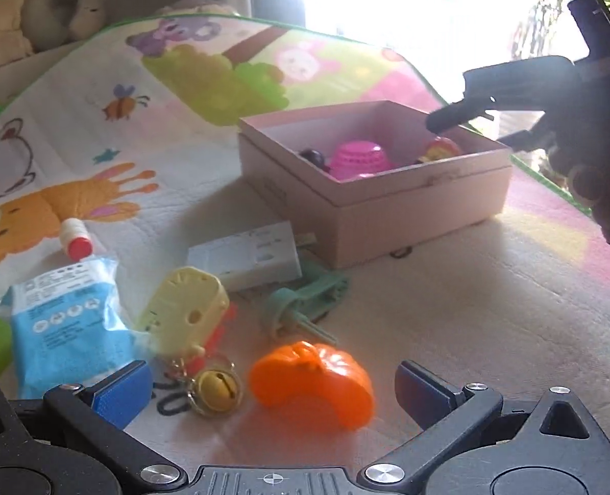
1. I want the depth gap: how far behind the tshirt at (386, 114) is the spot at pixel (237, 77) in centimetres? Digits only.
no tshirt visible
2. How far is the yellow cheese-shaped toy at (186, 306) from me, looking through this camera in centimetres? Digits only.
20.4
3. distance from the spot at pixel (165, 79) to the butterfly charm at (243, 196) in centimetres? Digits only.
not in the image
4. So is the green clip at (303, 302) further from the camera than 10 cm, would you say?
yes
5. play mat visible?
yes
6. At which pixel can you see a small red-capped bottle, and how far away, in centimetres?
(75, 239), 27.4 cm
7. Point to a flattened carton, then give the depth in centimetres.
not in view
